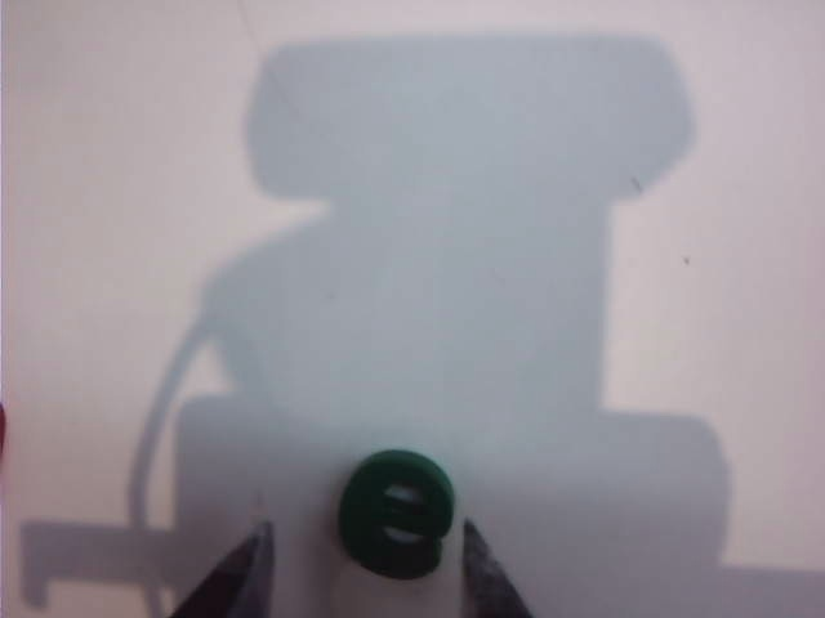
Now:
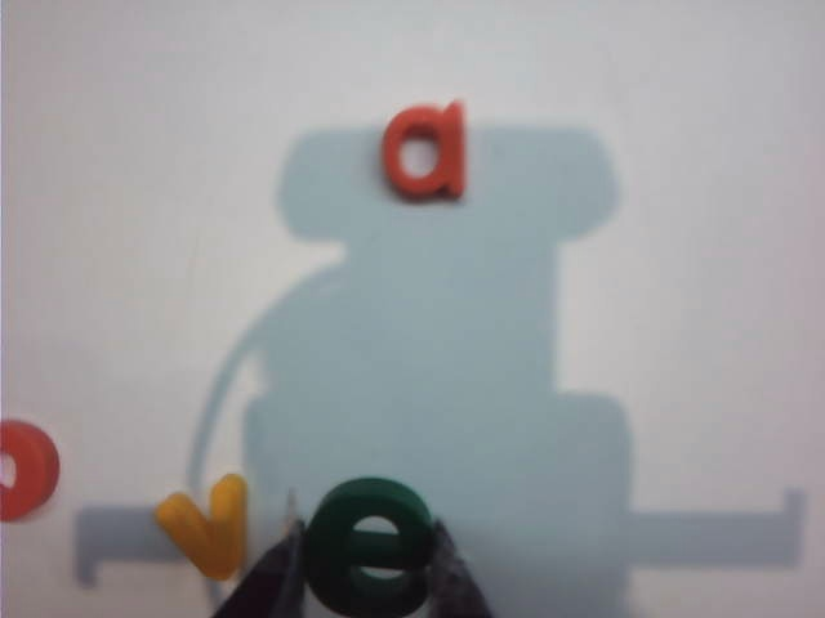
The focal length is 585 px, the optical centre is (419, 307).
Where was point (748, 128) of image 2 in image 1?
out of view
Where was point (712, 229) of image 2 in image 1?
out of view
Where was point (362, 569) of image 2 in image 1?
on the gripper
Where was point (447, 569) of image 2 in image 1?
on the gripper
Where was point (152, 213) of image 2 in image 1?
out of view
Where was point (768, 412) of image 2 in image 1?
out of view
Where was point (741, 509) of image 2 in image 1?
out of view
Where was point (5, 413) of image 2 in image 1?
out of view
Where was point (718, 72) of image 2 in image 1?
out of view
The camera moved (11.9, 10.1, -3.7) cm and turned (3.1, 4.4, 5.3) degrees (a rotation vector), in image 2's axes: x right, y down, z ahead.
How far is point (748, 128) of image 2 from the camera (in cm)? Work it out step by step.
Match in image 1: out of view, so can't triangulate
Estimated depth ≈ 14.9 cm
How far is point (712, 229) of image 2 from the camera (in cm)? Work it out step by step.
Match in image 1: out of view, so can't triangulate
Estimated depth ≈ 15.0 cm
